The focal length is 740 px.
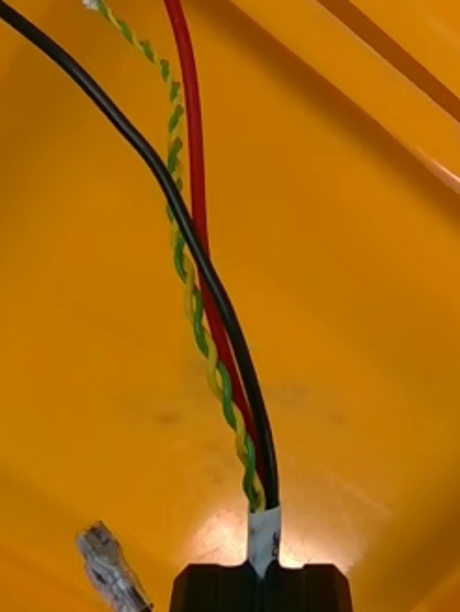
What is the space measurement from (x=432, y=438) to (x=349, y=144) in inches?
5.57

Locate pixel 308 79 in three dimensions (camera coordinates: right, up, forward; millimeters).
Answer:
(29, 85, 268)

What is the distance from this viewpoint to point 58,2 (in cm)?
25.9

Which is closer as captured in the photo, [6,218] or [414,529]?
[6,218]

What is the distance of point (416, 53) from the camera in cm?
20.3

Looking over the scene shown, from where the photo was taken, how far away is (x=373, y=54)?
0.202 meters

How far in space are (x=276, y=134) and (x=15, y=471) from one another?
0.641 feet

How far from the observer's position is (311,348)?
12.49 inches

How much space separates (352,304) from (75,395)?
0.417 feet

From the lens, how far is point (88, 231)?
0.975ft

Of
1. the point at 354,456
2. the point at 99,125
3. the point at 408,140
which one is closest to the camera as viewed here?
the point at 408,140

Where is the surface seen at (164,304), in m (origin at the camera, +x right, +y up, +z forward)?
(-0.027, 0.001, 0.310)

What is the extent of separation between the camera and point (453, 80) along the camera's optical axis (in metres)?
0.206

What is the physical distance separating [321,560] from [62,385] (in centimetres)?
15.1

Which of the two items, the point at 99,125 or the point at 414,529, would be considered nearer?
the point at 99,125

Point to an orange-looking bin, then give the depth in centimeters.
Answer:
(446, 382), 32.2 centimeters

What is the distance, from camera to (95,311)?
0.312 metres

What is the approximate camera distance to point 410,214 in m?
0.290
